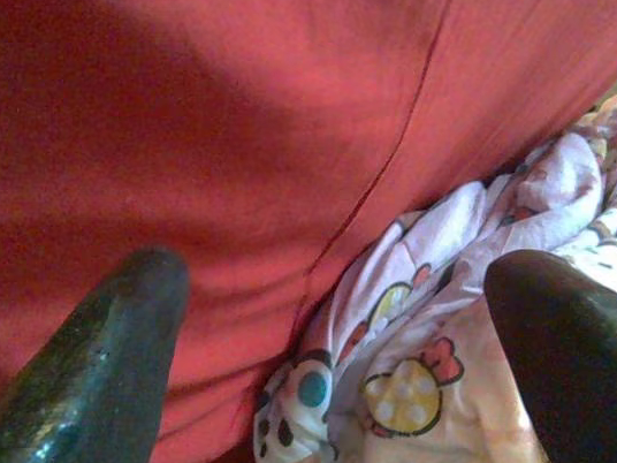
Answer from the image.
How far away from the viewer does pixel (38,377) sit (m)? 0.060m
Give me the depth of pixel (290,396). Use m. 0.370m
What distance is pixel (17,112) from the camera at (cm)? 8.9cm
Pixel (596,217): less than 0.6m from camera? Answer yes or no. yes
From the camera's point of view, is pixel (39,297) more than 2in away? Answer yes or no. yes
